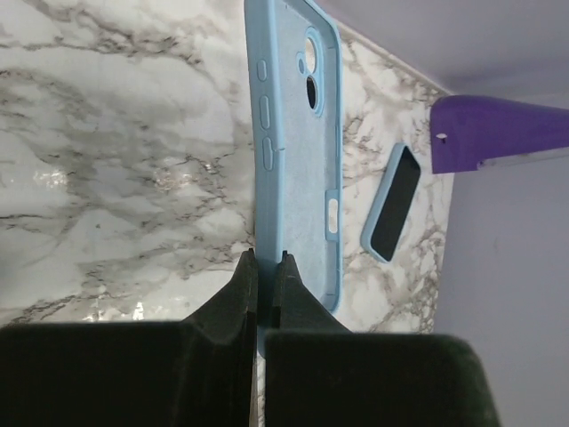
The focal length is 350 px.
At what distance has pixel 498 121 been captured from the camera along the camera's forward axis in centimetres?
47.0

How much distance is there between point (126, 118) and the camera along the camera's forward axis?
213 millimetres

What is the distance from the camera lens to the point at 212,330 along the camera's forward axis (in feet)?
0.235

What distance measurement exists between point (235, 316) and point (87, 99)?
0.178 m

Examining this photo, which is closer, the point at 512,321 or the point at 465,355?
the point at 465,355

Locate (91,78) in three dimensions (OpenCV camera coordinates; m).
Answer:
(-0.111, -0.079, 0.196)

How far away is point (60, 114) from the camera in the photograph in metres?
0.188

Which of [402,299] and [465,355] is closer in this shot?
[465,355]

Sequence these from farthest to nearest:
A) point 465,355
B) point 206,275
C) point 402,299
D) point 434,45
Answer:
point 402,299 → point 434,45 → point 206,275 → point 465,355

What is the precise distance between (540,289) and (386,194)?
0.360m

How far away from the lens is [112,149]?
0.688ft

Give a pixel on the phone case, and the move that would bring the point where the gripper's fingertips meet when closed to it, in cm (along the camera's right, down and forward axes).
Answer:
(298,160), offset (1.1, -4.4, 0.7)

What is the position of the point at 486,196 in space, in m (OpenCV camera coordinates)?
(0.358, -0.039, 0.619)

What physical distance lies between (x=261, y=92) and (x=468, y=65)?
43.6cm

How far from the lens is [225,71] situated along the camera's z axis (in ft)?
0.847

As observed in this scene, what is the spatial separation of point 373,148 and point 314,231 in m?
0.275

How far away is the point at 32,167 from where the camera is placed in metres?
0.182

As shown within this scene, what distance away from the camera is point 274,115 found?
0.394 ft
